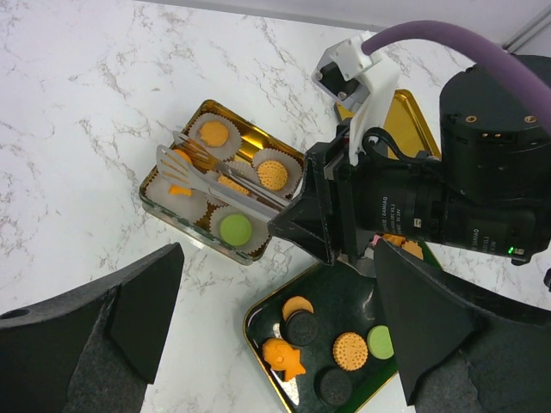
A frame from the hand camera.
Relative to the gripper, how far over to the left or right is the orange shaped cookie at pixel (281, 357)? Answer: right by 0.004 metres
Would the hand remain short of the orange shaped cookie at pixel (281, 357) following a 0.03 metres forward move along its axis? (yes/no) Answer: yes
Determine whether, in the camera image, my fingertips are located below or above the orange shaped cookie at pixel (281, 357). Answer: above
